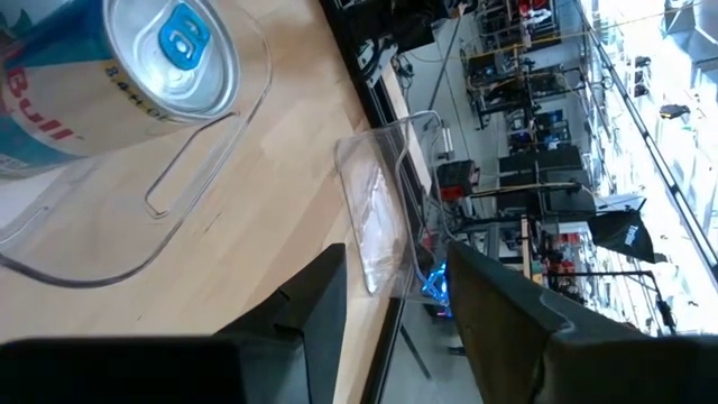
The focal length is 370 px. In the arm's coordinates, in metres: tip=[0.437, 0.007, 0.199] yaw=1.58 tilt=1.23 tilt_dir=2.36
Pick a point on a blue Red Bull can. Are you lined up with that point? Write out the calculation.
Blue Red Bull can: at (120, 66)
Going straight down, the gripper lands at: (37, 296)
Offset right in the picture ≈ -0.054 m (measured parallel to the ground, though from here the point appears right of the landing spot)
Offset up in the picture ≈ 0.058 m
Picture right, in the arm's axes = (cos(yaw), sin(yaw)) = (cos(1.58), sin(1.58)) = (-0.009, 1.000)
Picture up, in the arm's axes = (-sin(yaw), cos(yaw)) = (-1.000, -0.009)
Move = offset right × picture right + offset up × picture up = -0.054 × (-0.009, 1.000) + 0.058 × (-1.000, -0.009) = (-0.058, -0.055) m
Goal = tip + move = (0.437, 0.007) + (-0.058, -0.055) = (0.379, -0.048) m
Distance to move = √((-0.058)² + (-0.055)²) = 0.080 m
Lined up (within 0.02 m)? 0.080 ≥ 0.02, so no
